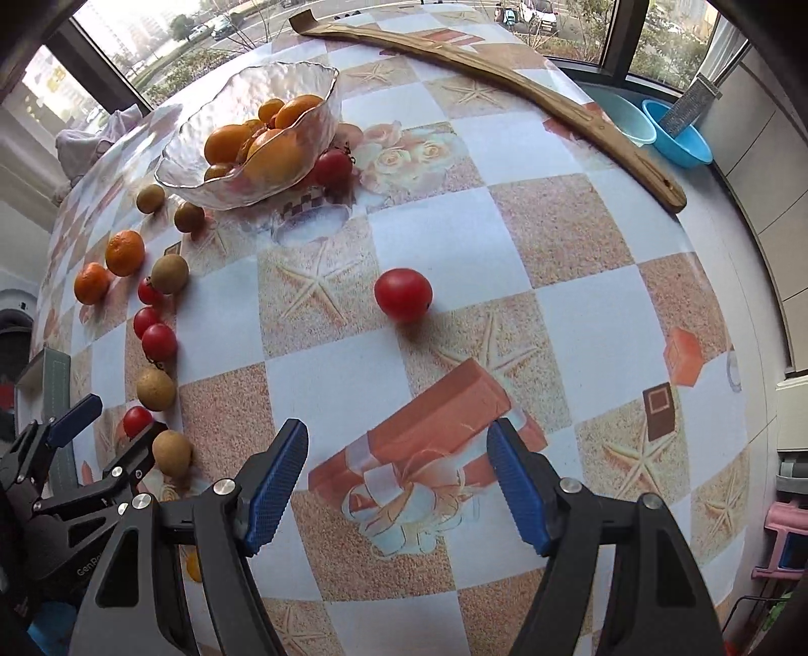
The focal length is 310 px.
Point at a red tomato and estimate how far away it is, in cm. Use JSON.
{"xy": [402, 292], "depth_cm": 12.0}
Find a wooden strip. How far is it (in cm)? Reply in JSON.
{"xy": [599, 130], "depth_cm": 13.2}
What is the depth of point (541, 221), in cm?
13.7
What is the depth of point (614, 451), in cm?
10.9
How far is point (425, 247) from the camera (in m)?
0.143
